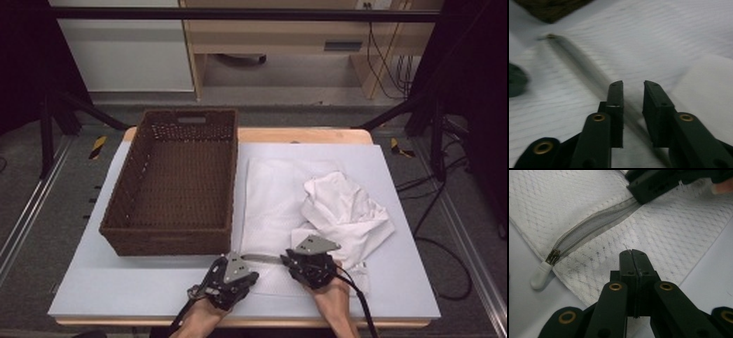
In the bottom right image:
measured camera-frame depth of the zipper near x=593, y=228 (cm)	12.9
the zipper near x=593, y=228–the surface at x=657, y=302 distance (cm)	8.6
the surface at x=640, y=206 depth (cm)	14.9
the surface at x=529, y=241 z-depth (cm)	12.1
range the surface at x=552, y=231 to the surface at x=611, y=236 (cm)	5.2
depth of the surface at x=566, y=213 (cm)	13.9
